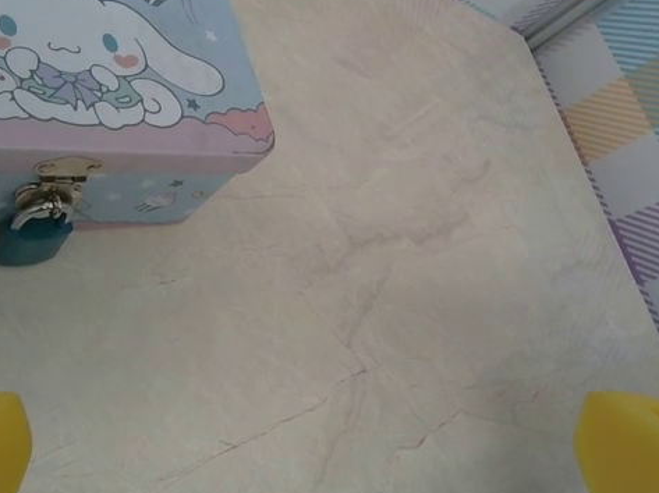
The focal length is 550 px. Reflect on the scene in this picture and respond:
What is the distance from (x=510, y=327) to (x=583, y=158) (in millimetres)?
446

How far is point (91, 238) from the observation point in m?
0.238

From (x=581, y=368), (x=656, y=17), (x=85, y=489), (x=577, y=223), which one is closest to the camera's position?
(x=85, y=489)

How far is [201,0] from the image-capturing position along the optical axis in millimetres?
233

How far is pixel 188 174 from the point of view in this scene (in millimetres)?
215

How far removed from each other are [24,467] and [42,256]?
5.42 inches

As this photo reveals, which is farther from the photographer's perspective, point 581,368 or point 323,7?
point 581,368

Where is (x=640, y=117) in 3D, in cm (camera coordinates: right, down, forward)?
(40.7, -17.0, 72.9)

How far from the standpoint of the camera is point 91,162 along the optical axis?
17.7cm

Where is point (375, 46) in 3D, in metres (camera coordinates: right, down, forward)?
(0.041, -0.178, 0.480)

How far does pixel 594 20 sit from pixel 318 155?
2.002ft

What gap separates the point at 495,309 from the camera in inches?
17.11

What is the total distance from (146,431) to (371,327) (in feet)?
0.498

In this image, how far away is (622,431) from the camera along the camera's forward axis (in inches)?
3.39

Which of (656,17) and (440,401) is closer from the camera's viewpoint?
(440,401)

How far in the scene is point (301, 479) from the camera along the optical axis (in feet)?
0.864

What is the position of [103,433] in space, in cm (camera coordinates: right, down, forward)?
(-8.8, 7.3, 21.2)

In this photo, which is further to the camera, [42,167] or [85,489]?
[85,489]

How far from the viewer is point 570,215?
2.009 ft

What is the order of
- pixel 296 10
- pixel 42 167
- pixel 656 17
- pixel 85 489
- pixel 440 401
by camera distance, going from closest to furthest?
1. pixel 42 167
2. pixel 85 489
3. pixel 440 401
4. pixel 296 10
5. pixel 656 17

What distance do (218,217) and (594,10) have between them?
708 mm

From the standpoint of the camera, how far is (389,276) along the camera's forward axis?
36.6 cm

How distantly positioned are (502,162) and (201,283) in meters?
0.385
